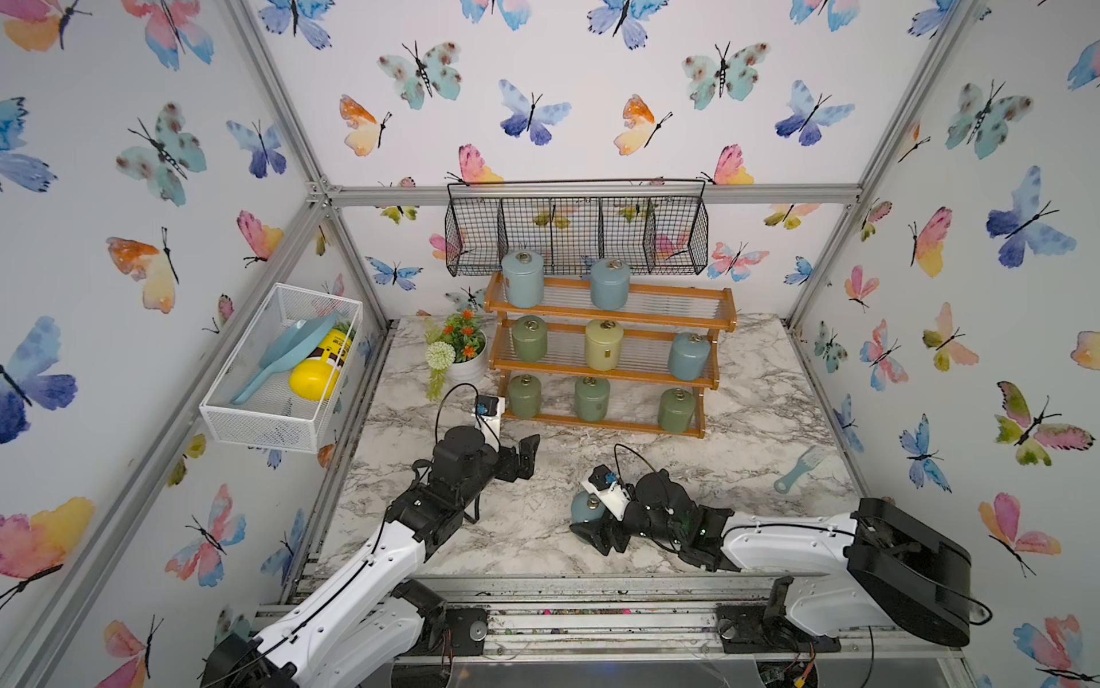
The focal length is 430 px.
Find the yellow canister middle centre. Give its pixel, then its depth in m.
(603, 336), 0.881 m
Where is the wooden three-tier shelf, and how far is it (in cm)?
(646, 365), 96.9 cm
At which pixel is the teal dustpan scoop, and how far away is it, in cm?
(295, 343), 69.1 cm
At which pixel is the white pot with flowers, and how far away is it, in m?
(459, 357), 1.011 m
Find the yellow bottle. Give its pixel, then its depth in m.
(315, 378), 0.708 m
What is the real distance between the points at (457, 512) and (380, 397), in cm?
60.0
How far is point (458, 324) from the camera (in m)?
1.00
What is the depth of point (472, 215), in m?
0.97
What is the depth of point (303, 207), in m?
0.91
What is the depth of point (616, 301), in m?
0.85
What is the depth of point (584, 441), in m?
1.00
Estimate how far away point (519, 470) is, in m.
0.73
